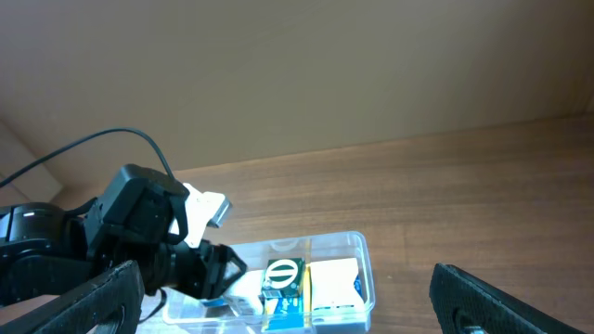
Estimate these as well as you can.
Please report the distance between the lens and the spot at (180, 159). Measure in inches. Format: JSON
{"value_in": 36.2}
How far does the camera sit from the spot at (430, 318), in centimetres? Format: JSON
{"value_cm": 44.7}
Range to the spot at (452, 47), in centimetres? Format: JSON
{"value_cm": 63.8}
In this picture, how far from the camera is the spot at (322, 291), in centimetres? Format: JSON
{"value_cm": 47.5}
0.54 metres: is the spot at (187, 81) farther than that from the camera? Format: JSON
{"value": true}
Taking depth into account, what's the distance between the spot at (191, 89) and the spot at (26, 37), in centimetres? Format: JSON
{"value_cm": 39.9}
